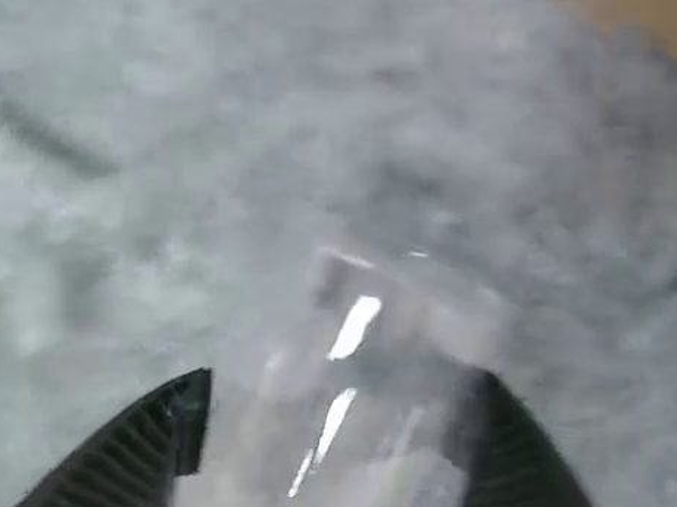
The z-distance from the camera to point (106, 124) is 5.0 in.
The image puts point (398, 274) at a depth of 5.5 in.
The distance from the camera to point (94, 37) is 4.9 in.
The range from the camera to point (395, 71) is 5.1 in.
The image puts point (573, 290) at a depth of 5.6 in.
From the viewpoint of this photo, point (68, 68) is 4.9 in away.
